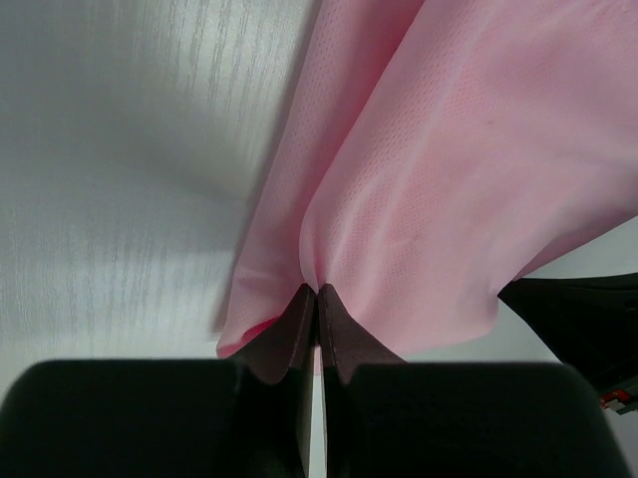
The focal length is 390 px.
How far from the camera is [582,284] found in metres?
0.262

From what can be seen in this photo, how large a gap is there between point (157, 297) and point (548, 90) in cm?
17.8

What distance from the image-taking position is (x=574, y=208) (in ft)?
0.826

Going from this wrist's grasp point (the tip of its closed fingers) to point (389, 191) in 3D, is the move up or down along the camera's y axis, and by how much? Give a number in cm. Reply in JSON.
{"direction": "up", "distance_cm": 4.0}

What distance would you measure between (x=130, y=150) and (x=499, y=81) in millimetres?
134

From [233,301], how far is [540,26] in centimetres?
15.6

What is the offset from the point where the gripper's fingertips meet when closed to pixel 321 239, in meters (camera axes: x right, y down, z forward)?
(0.005, -0.021, 0.007)

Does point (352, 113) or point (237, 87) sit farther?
point (352, 113)

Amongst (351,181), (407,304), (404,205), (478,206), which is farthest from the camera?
(407,304)

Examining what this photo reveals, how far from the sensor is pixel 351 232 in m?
0.163

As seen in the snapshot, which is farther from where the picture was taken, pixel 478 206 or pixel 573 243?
pixel 573 243

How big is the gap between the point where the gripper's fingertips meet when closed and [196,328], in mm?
54

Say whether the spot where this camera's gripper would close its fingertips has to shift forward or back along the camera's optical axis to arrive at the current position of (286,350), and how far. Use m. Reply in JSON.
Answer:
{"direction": "back", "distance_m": 0.063}

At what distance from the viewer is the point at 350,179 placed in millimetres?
145

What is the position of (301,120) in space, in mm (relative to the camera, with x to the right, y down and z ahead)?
(-3, -42, 130)

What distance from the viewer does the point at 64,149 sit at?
10.5 cm

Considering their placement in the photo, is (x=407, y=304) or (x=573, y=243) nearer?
(x=407, y=304)

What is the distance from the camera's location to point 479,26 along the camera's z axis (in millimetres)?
126

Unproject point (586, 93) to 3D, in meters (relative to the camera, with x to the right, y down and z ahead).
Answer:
(0.121, -0.069, 0.170)

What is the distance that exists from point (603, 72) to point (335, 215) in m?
0.132

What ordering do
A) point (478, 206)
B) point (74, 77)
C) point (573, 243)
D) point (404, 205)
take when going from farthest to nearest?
1. point (573, 243)
2. point (478, 206)
3. point (404, 205)
4. point (74, 77)

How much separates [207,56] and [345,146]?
0.181 ft

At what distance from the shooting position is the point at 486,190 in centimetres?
19.6

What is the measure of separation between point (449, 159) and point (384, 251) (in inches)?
2.02

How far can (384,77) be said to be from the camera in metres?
0.130

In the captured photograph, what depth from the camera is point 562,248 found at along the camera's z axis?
0.943ft

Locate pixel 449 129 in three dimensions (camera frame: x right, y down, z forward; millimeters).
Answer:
(54, -47, 155)
